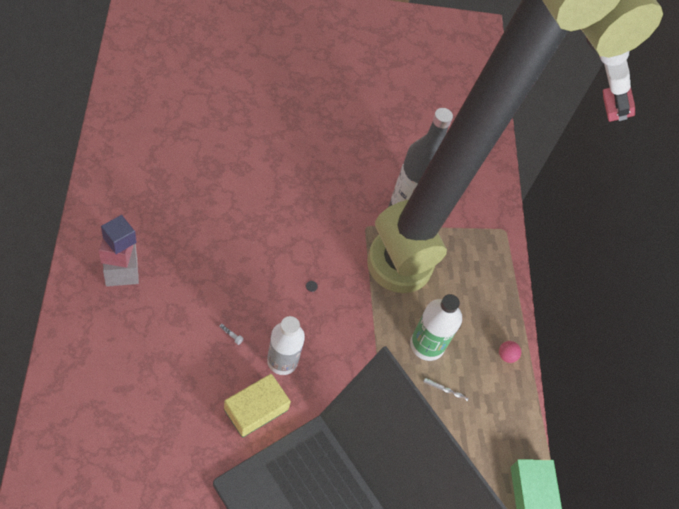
A straight line from the bolt at (232, 334) to the surface at (271, 416) would be 0.17 meters long.
A straight line from the ball at (510, 351) to the block at (119, 234) would be 0.71 meters long.
A straight line from the surface at (300, 281) to the surface at (19, 313) would be 1.24 meters long.
A straight line from the surface at (250, 495) to the surface at (660, 34) would be 1.32 meters long.
